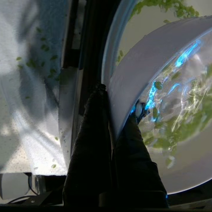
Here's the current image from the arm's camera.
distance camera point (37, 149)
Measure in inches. around 14 inches
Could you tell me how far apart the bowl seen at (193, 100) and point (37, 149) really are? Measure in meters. around 0.29 meters
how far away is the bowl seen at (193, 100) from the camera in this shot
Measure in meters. around 0.16 meters
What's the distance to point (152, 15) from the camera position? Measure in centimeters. around 28 centimeters
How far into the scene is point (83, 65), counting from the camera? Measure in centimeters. around 16 centimeters
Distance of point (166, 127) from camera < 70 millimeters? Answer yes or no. no
